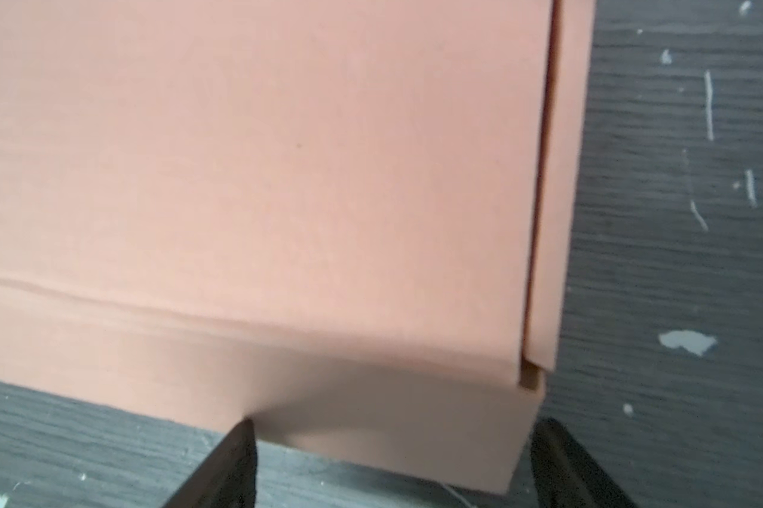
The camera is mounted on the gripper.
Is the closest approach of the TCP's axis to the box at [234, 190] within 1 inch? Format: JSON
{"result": false}
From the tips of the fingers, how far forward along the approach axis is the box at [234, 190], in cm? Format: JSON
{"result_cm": 0.8}
